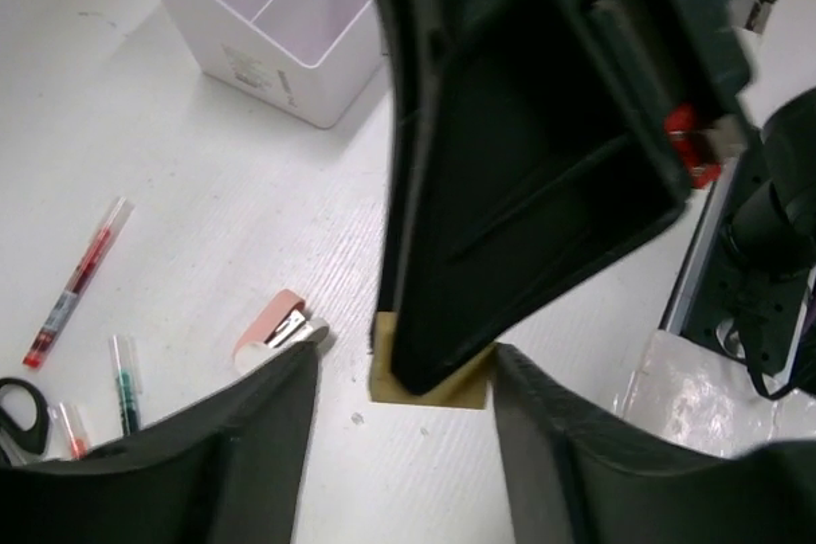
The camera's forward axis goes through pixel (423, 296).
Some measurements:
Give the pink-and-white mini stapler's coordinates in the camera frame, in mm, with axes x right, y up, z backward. (-95, -18, -357)
